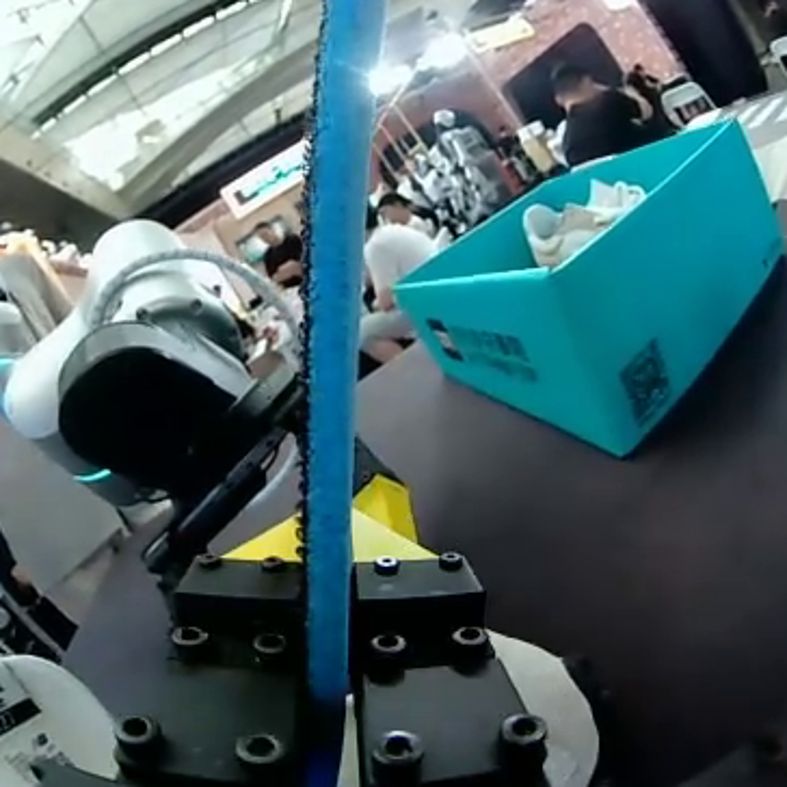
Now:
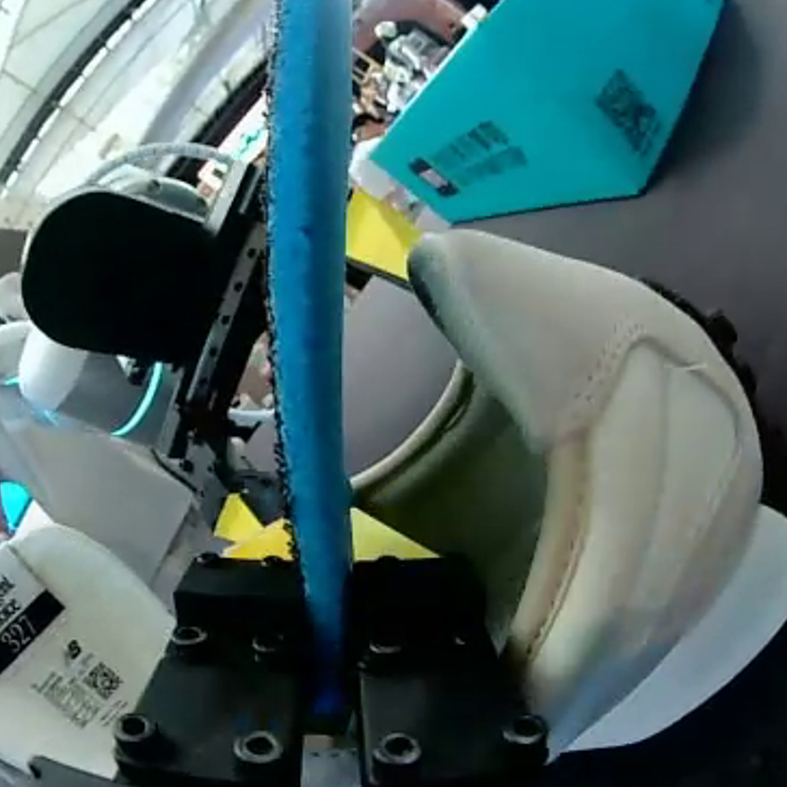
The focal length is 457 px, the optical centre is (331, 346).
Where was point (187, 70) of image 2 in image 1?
[246, 84]
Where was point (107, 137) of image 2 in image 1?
[149, 120]
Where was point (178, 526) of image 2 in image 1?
[99, 544]
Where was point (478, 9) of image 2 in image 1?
[536, 125]
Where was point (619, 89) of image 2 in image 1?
[646, 360]
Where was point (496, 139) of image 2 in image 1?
[517, 353]
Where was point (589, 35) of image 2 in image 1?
[643, 302]
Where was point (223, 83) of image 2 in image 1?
[275, 110]
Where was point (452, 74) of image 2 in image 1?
[498, 286]
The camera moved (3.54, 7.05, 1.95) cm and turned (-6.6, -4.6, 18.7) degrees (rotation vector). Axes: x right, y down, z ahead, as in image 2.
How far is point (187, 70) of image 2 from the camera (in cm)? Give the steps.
Match in image 1: (246, 84)
Lens distortion: too large to triangulate
Depth by eye ≈ 543.0 cm
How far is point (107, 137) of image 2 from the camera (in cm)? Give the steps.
Match in image 1: (149, 120)
Lens distortion: too large to triangulate
Depth by eye ≈ 539.3 cm
